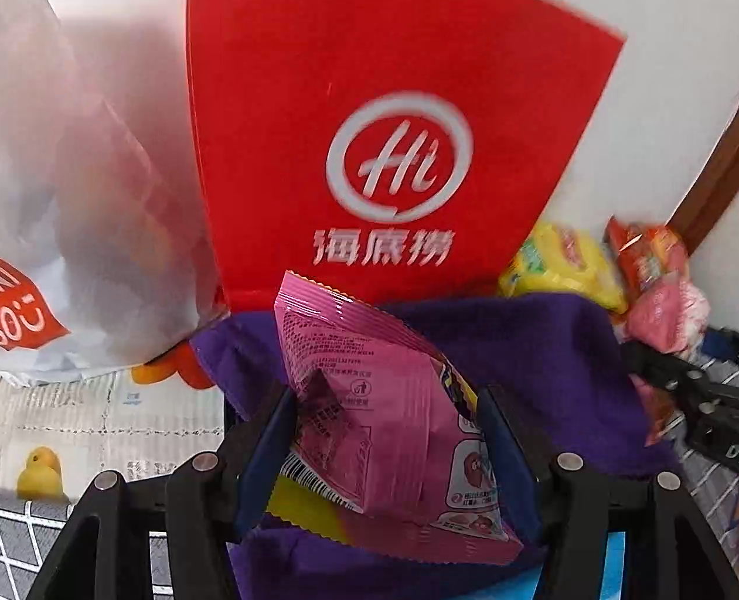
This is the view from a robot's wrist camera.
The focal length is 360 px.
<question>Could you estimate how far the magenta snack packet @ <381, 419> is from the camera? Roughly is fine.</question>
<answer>About 10 centimetres from the camera.</answer>
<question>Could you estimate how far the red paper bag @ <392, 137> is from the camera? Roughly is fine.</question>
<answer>About 18 centimetres from the camera.</answer>
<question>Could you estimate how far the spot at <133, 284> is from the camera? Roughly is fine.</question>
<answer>About 19 centimetres from the camera.</answer>
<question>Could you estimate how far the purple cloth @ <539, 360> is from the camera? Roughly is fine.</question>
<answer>About 30 centimetres from the camera.</answer>
